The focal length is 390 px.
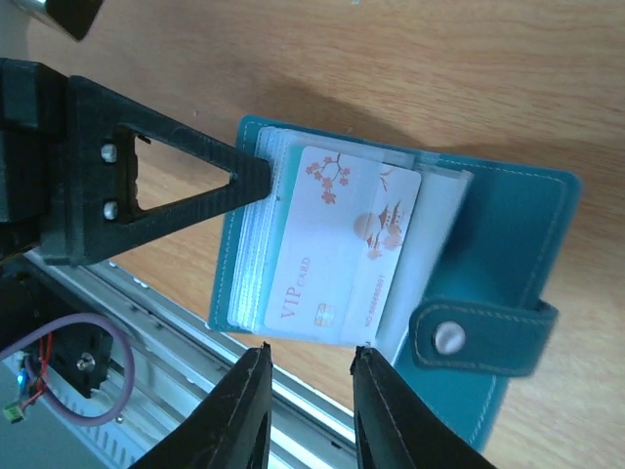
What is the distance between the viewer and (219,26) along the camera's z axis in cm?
22.3

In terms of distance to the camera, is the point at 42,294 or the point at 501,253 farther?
the point at 42,294

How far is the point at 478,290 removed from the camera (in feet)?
0.468

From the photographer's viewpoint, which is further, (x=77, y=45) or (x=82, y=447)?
(x=82, y=447)

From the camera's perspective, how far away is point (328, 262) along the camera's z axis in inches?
6.97

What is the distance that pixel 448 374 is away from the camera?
140 mm

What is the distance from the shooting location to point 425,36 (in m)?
0.171

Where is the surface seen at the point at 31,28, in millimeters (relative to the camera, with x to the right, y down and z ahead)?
(-226, -165, 310)

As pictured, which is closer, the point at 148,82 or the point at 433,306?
the point at 433,306

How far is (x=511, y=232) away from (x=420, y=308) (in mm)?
43

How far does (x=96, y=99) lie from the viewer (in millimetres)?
129

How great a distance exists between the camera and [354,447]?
0.218 meters

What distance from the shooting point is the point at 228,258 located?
0.583 feet

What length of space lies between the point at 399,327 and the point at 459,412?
45 mm

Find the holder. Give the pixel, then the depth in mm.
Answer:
(508,254), 134 mm

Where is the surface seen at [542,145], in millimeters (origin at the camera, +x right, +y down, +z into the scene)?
(95, -35, 155)

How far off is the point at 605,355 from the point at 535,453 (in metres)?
0.055

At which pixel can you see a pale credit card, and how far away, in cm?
[342,245], 17.5 cm

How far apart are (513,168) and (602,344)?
0.272 ft
